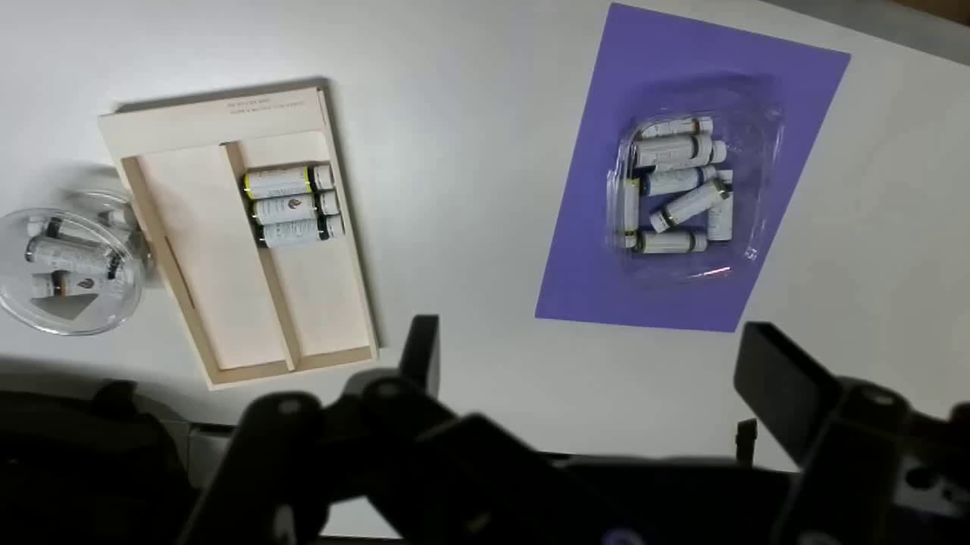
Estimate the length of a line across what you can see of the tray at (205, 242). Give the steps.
Physical size ≈ 18.7 cm
Edges: (152, 250), (349, 212)
Apparent size = sqrt((349 - 152)^2 + (250 - 212)^2) = 201 px
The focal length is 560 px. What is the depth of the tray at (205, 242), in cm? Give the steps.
Depth = focal length * physical size / apparent size = 560 * 18.7 / 201 = 52.1 cm
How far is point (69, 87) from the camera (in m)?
0.468
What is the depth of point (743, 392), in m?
0.155
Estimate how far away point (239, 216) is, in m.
0.533
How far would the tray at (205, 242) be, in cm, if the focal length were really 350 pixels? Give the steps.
Depth = focal length * physical size / apparent size = 350 * 18.7 / 201 = 32.6 cm
